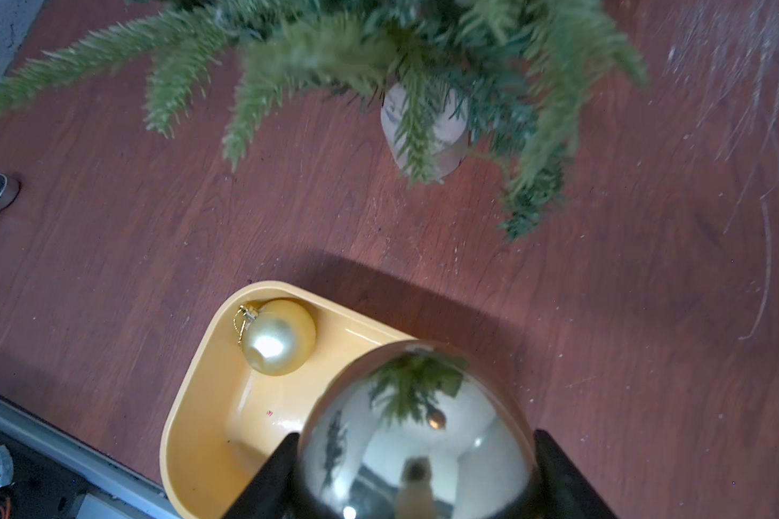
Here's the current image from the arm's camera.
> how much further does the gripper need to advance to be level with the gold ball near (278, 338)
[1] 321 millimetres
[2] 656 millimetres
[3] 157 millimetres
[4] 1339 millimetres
[3]
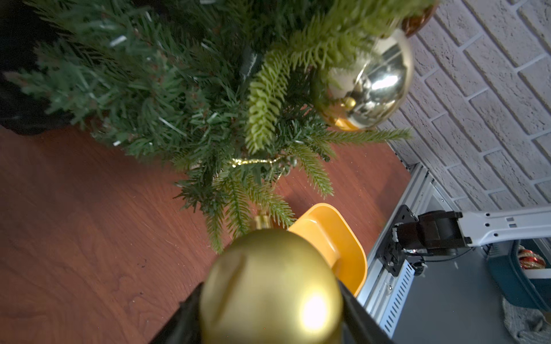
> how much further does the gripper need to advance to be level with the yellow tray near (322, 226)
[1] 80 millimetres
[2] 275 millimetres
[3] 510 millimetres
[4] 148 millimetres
[2]
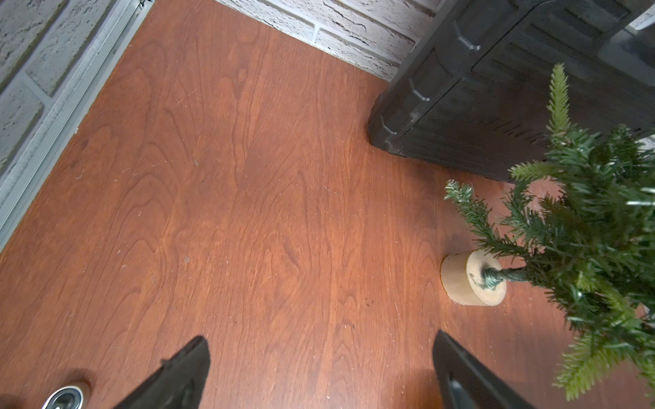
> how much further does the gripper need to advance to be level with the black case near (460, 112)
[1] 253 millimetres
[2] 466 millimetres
[1]
